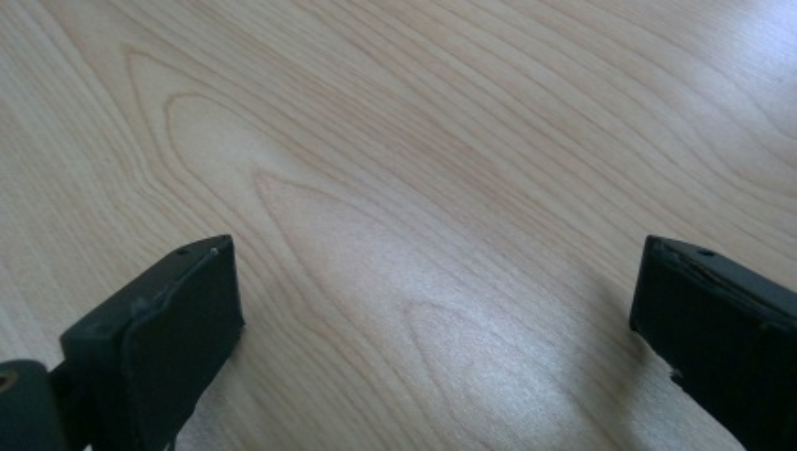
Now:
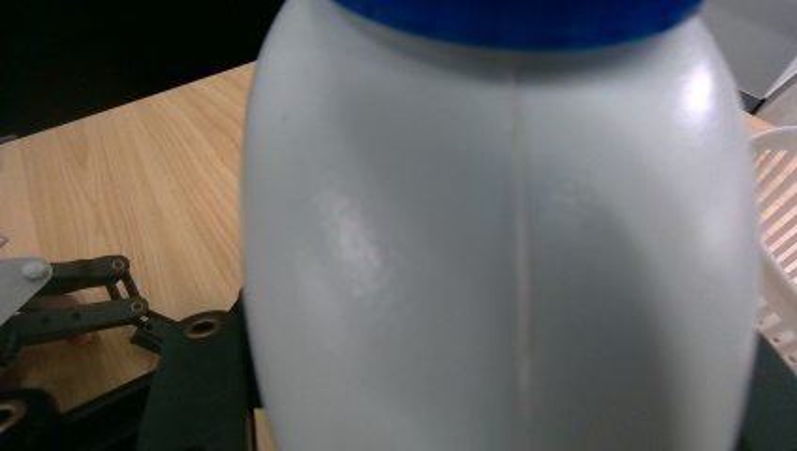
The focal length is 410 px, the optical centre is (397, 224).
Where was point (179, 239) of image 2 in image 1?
out of view
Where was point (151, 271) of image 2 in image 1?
out of view
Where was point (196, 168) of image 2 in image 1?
out of view
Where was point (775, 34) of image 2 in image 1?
out of view
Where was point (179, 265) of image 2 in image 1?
out of view
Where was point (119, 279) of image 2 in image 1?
moved
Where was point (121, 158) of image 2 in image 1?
out of view
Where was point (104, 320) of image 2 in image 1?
moved
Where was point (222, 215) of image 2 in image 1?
out of view
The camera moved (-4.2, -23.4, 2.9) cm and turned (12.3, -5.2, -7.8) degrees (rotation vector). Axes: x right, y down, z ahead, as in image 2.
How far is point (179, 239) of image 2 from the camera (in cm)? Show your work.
Match in image 1: out of view, so can't triangulate
Depth by eye: about 27.5 cm
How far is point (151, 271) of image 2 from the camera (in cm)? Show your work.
Match in image 1: out of view, so can't triangulate
Depth by eye: about 25.9 cm
